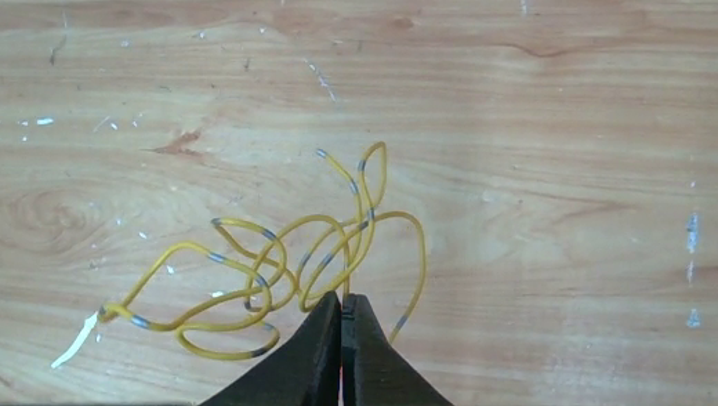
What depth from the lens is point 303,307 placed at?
9.73 inches

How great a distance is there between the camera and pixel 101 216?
275 millimetres

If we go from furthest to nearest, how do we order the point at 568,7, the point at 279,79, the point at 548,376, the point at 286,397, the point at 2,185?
the point at 2,185 > the point at 279,79 > the point at 568,7 > the point at 548,376 > the point at 286,397

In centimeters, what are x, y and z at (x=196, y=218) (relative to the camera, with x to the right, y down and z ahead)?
(-7.2, 0.7, 26.4)

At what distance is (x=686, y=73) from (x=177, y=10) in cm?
22.3

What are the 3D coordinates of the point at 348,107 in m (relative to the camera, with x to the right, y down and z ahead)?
(-0.004, -0.041, 0.258)

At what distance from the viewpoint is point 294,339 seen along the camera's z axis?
110 millimetres

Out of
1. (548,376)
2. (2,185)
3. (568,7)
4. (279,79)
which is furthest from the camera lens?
(2,185)

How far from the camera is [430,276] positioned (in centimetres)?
23.8

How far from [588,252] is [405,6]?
0.129 m

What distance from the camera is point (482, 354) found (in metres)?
0.229

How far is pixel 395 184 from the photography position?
0.248 meters

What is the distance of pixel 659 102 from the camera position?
0.231 m

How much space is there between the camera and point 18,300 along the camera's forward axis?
10.90 inches

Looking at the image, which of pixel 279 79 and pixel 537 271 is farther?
pixel 279 79

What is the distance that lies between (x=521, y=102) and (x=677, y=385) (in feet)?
0.404

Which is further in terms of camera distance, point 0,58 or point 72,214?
point 0,58

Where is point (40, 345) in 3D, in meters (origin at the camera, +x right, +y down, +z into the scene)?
(-0.146, 0.066, 0.270)

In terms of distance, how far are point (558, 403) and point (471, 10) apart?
0.536 feet

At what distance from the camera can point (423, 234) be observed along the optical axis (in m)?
0.242

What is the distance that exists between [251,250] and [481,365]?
0.107 m

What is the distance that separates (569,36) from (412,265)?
0.113 meters

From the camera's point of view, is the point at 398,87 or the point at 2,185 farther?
the point at 2,185
